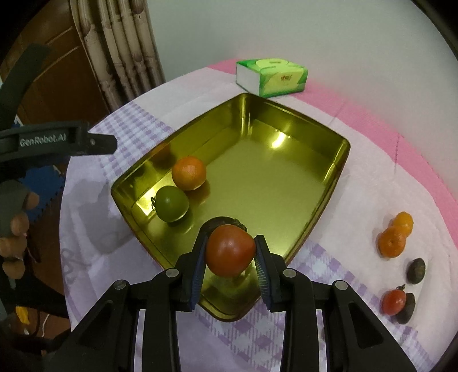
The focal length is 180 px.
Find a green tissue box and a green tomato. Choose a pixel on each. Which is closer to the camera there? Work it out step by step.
Green tissue box: at (270, 76), depth ≈ 27.1 cm
Green tomato: at (172, 204), depth ≈ 16.3 cm
Comparison: 16.3 < 27.1
Answer: green tomato
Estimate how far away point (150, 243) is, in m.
0.167
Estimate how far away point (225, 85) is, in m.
0.351
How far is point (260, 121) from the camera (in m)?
0.261
